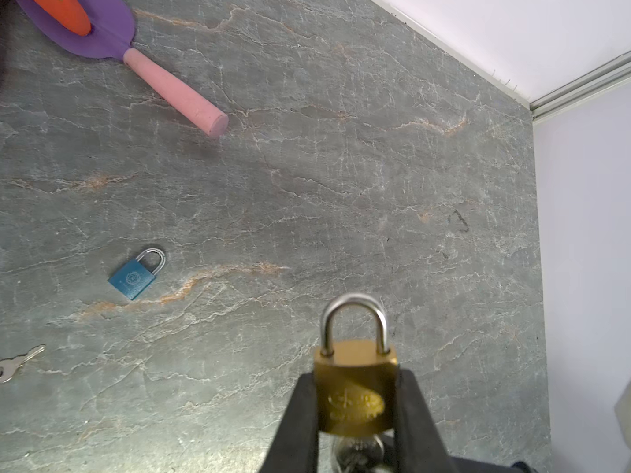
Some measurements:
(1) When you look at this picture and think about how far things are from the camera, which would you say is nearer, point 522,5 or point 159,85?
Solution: Point 159,85.
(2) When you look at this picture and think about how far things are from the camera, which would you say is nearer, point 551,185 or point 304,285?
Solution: Point 304,285.
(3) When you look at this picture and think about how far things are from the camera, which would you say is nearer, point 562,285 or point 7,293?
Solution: Point 7,293.
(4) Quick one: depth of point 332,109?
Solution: Approx. 0.387 meters.
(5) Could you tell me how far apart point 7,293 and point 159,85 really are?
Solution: Approx. 0.193 meters.
